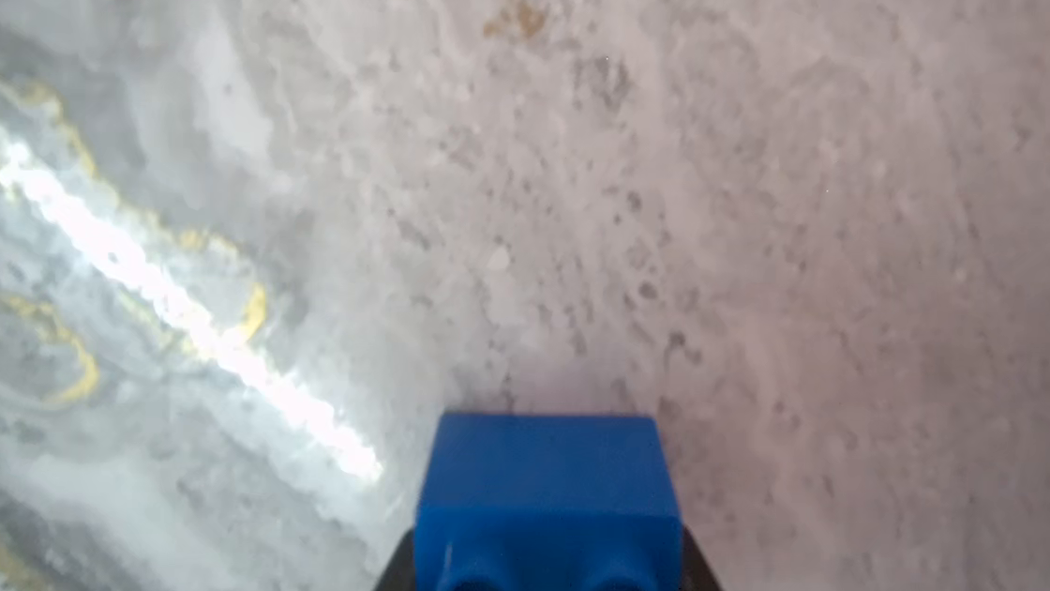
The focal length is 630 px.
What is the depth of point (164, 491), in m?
0.096
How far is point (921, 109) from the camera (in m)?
0.082
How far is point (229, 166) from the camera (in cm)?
8.4
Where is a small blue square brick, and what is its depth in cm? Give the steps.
Position in the image: (545, 509)
Opposite edges: (416, 582), (677, 588)
Size in the image = sqrt((677 - 416)^2 + (588 - 582)^2) = 261 px
Real size: about 3.1 cm
Distance from the camera = focal length * real size / size in the image = 630 * 3.1 / 261 = 7.5 cm
